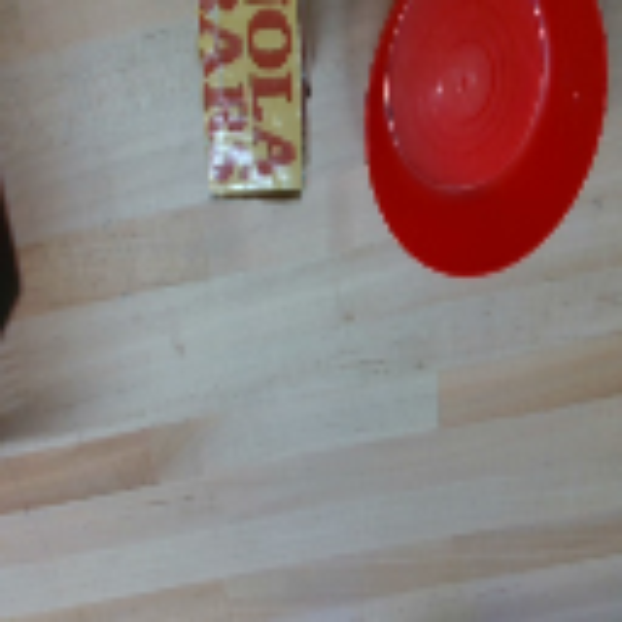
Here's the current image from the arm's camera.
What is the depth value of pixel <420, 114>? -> Roughly 330 millimetres from the viewpoint.
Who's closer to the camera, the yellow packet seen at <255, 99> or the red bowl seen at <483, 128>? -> Looks like the yellow packet.
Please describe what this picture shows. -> The picture shows a wooden surface holding a glossy red dish and a yellow box-like item with red lettering, with part of a dark object at the left edge.
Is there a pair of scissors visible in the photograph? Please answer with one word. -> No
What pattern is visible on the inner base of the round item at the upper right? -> It has a pattern of concentric rings.
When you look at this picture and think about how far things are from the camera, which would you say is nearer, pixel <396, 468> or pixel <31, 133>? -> Closer: pixel <31, 133>
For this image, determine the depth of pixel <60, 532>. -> That's 438 millimetres.
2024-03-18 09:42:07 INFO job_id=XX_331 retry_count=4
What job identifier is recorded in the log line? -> XX_331
